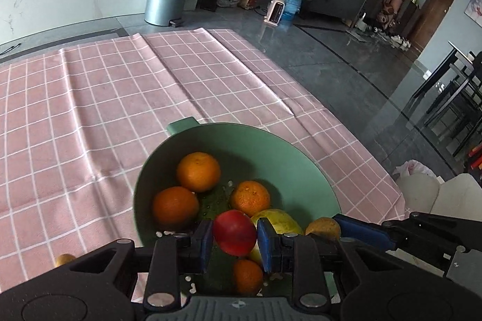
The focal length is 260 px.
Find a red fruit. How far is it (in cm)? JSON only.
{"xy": [235, 232], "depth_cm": 13.9}
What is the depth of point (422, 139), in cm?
160.4
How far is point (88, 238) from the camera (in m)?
0.225
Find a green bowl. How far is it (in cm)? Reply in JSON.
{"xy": [306, 167], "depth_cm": 27.6}
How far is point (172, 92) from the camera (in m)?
0.399
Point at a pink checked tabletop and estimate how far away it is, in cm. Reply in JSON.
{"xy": [63, 125], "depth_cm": 29.7}
